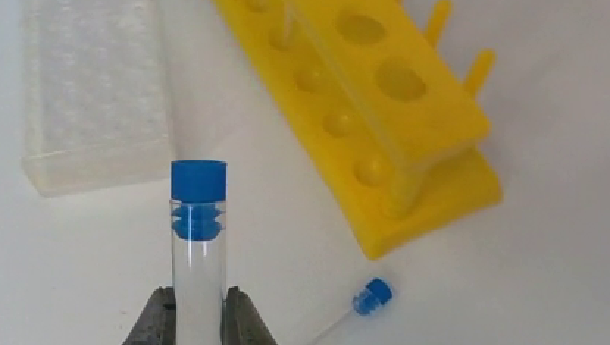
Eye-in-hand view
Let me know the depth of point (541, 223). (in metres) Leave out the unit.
0.342

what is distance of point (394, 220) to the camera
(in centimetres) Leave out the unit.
32.0

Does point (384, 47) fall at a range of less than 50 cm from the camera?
yes

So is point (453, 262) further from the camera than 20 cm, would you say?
yes

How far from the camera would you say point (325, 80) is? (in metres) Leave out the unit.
0.356

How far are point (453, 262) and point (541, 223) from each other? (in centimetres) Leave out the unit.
5.1

